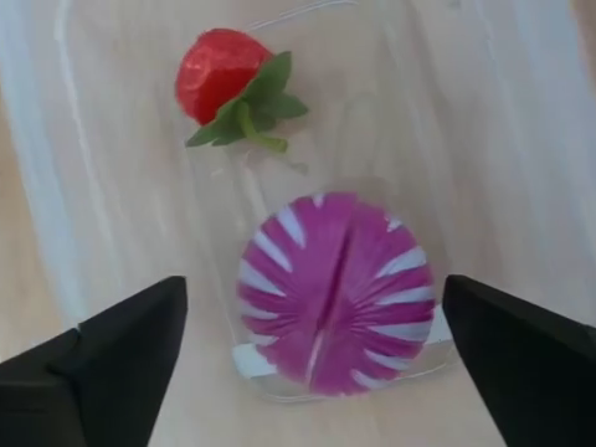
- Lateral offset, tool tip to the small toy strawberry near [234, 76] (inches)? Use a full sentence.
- The horizontal offset in the image from the tool tip to the small toy strawberry near [234, 76] is 1.0 in left.
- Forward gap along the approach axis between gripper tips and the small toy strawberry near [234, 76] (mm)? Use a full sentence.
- Measured along the approach axis, the fingertips are short of the small toy strawberry near [234, 76] by 28 mm.
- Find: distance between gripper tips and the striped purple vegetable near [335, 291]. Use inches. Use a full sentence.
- The striped purple vegetable near [335, 291] lies roughly 0.6 in from the fingertips.
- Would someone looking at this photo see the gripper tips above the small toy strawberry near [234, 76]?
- No.
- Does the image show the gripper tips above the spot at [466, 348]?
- Yes.
